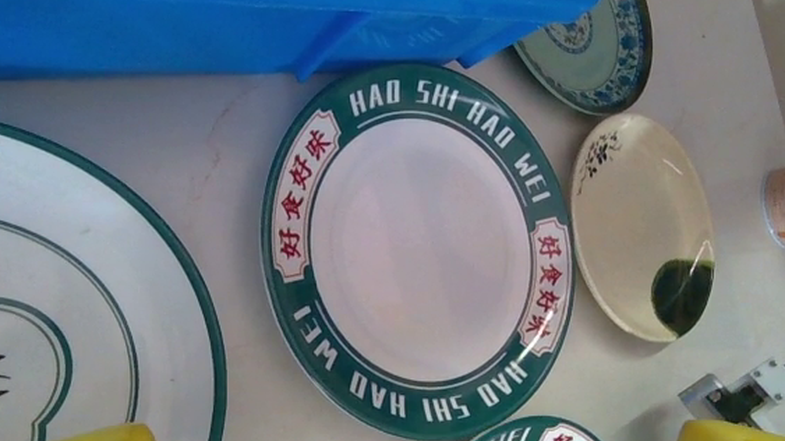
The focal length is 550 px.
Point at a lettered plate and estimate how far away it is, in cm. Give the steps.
Pixel: (420, 253)
Edges: (396, 65), (437, 438)
Apparent size = √((437 − 396)² + (438 − 65)²) = 375 px
True size ≈ 17.6 cm
Distance from the camera = focal length × true size ÷ apparent size = 550 × 17.6 ÷ 375 = 25.8 cm
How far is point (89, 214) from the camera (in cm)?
18.8
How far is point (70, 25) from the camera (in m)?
0.160
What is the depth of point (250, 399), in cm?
22.1
